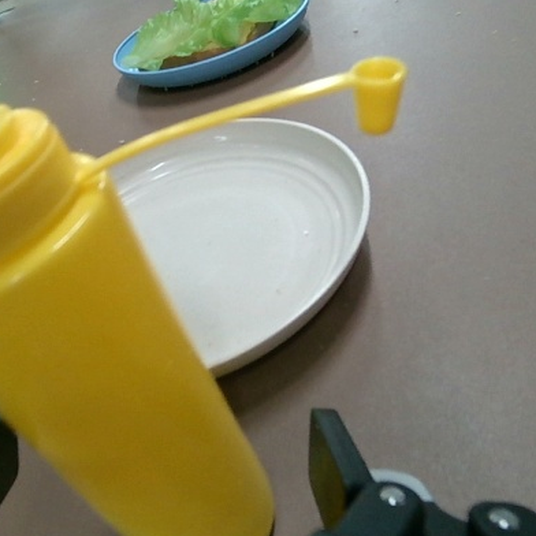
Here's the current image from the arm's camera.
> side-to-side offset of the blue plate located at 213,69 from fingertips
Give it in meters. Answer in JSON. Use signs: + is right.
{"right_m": 0.023}
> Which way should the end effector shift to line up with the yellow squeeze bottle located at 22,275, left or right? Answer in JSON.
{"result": "left"}
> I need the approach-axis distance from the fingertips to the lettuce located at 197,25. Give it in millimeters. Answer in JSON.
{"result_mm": 345}
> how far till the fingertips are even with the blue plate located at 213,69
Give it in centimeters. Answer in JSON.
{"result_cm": 29.6}
